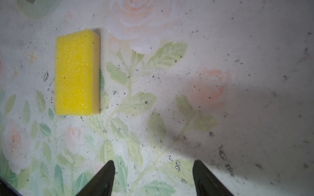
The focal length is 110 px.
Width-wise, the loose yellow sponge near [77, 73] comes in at 7.3 centimetres.
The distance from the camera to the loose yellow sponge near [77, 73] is 15.8 centimetres.
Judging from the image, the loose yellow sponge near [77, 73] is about 11.4 centimetres long.
